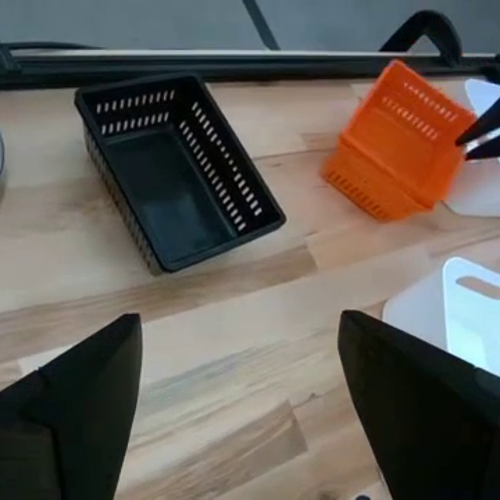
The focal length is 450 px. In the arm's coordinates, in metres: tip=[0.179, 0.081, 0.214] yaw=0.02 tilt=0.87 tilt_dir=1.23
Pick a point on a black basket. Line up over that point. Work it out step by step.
Black basket: pixel (196, 202)
Spot straight below the gripper: (84, 419)
Gap right in the picture ≈ 0.078 m
Gap up in the picture ≈ 0.184 m
Picture right, in the arm's axes = (cos(yaw), sin(yaw)) = (cos(0.02), sin(0.02)) = (1.000, 0.020)
Picture up, in the arm's axes = (-sin(yaw), cos(yaw)) = (-0.020, 1.000)
Move = gap right * picture right + gap up * picture up = 0.078 * (1.000, 0.020) + 0.184 * (-0.020, 1.000) = (0.074, 0.186) m
Goal = tip + move = (0.179, 0.081) + (0.074, 0.186) = (0.253, 0.267) m
Distance to move = sqrt(0.074^2 + 0.186^2) = 0.200 m
Lined up before the move (within 0.02 m)? 0.200 >= 0.02, so no
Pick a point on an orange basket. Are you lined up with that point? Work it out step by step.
Orange basket: pixel (381, 178)
Spot straight below the gripper: (84, 419)
Gap right in the picture ≈ 0.250 m
Gap up in the picture ≈ 0.223 m
Picture right, in the arm's axes = (cos(yaw), sin(yaw)) = (cos(0.02), sin(0.02)) = (1.000, 0.020)
Picture up, in the arm's axes = (-sin(yaw), cos(yaw)) = (-0.020, 1.000)
Move = gap right * picture right + gap up * picture up = 0.250 * (1.000, 0.020) + 0.223 * (-0.020, 1.000) = (0.246, 0.228) m
Goal = tip + move = (0.179, 0.081) + (0.246, 0.228) = (0.425, 0.309) m
Distance to move = sqrt(0.246^2 + 0.228^2) = 0.335 m
Lined up (within 0.02 m)? 0.335 >= 0.02, so no
